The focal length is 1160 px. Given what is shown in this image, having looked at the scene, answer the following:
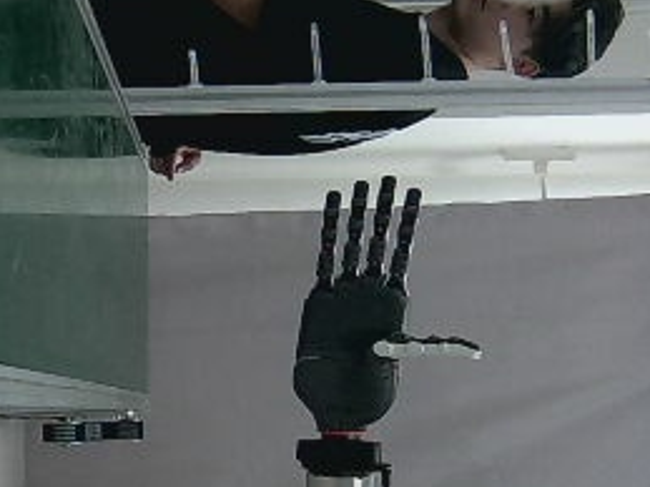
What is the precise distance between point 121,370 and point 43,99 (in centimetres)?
43.6

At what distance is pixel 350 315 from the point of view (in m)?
1.246

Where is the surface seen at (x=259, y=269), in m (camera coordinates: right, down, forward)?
(-0.092, 0.037, 1.641)

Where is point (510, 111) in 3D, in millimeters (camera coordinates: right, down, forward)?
(256, -180, 1691)

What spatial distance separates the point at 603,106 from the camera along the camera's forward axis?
5.566 ft

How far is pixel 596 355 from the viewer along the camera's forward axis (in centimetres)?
162.4

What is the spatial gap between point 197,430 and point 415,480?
0.311 meters

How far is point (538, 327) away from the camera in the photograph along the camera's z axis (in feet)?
5.341

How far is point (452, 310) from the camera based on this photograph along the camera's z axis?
1.630 metres

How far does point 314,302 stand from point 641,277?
1.882 feet

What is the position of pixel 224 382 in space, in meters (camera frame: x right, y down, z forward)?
(-0.140, 0.195, 1.616)

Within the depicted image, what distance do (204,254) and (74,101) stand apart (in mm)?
862

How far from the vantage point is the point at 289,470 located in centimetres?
160.5

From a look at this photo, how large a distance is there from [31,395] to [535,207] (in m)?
1.153

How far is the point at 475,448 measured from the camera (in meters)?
1.602

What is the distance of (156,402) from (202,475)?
121 millimetres

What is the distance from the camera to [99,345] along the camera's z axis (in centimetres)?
88.1

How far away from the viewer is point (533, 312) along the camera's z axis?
1631 mm
